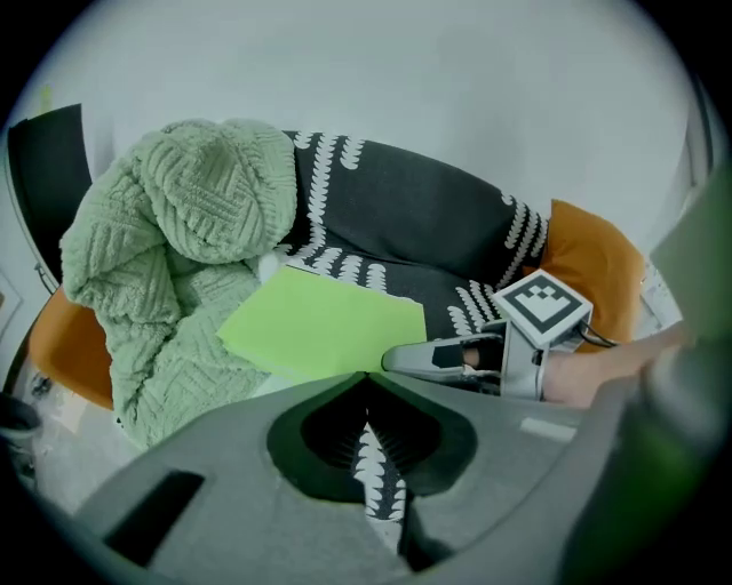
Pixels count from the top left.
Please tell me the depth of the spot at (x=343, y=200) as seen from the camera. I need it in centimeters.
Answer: ~41.1 centimeters
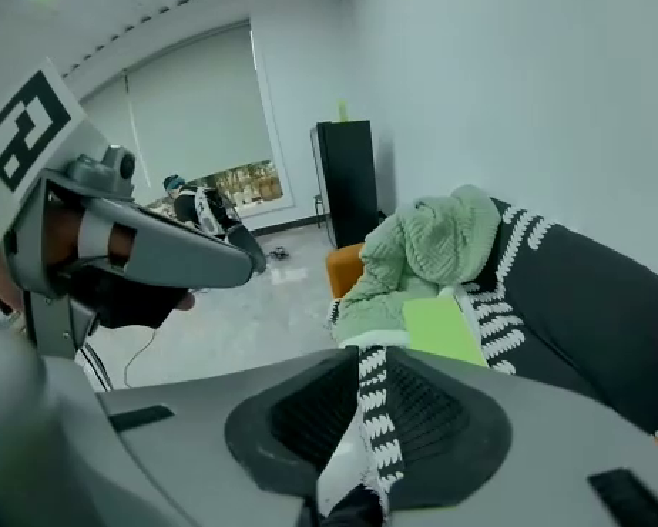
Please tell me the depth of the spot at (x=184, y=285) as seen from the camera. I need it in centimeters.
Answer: ~11.2 centimeters
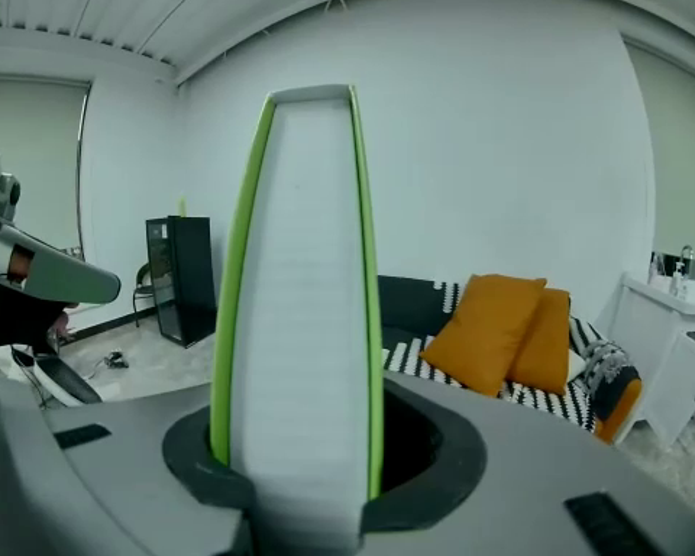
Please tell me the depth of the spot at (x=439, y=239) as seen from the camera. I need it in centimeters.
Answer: ~118.9 centimeters
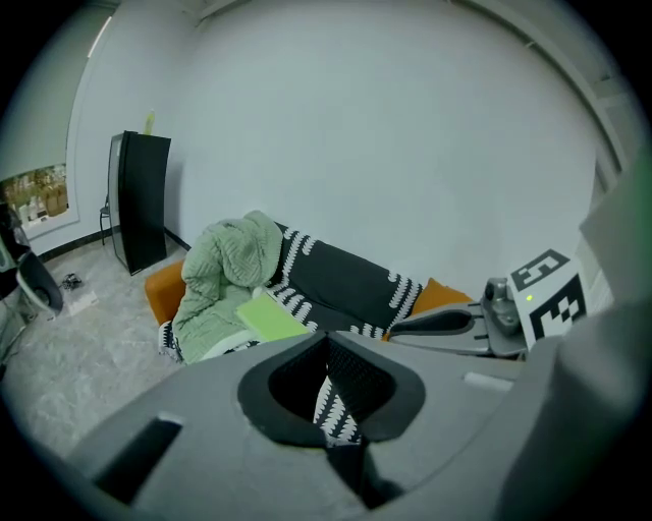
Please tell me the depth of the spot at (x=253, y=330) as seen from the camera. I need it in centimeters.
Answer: ~45.7 centimeters
